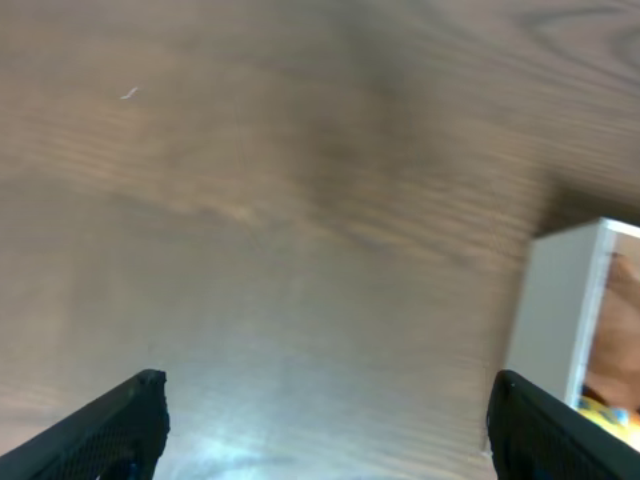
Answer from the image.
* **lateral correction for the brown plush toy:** Right
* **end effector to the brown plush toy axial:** 15.3 centimetres
